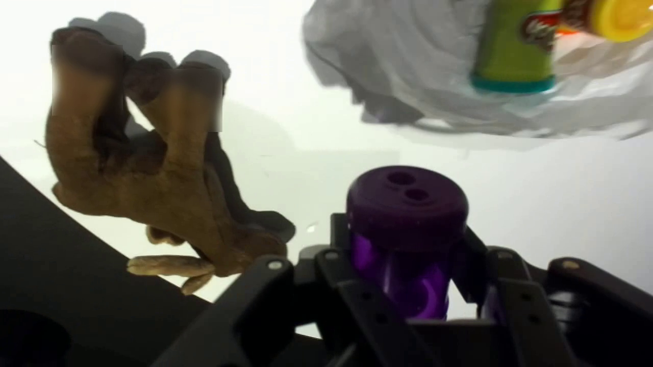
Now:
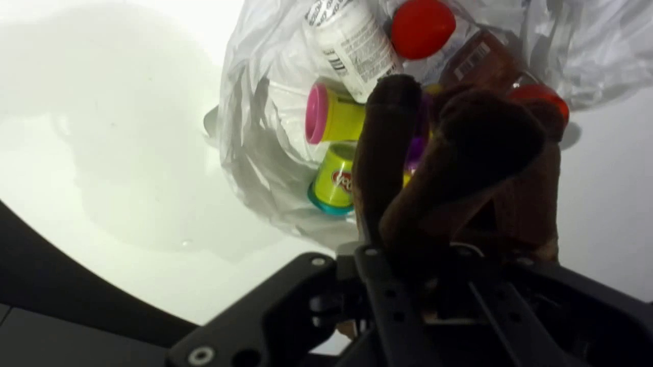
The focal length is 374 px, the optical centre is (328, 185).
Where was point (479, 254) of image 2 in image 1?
on the gripper
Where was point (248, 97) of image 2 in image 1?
out of view
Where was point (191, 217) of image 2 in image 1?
[315, 190]
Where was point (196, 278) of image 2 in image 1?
hidden
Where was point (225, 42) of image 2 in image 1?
out of view
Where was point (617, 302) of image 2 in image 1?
on the gripper
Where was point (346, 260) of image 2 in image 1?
on the gripper
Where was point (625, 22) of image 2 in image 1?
out of view
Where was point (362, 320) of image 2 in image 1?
on the gripper
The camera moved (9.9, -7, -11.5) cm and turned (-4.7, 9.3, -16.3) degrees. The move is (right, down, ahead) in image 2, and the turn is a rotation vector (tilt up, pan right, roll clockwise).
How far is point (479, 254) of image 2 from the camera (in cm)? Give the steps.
Match in image 1: it moves with the camera, so can't triangulate
Depth by eye ≈ 12.8 cm
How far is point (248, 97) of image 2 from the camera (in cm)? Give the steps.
Match in image 1: out of view, so can't triangulate
Depth by eye ≈ 32.3 cm
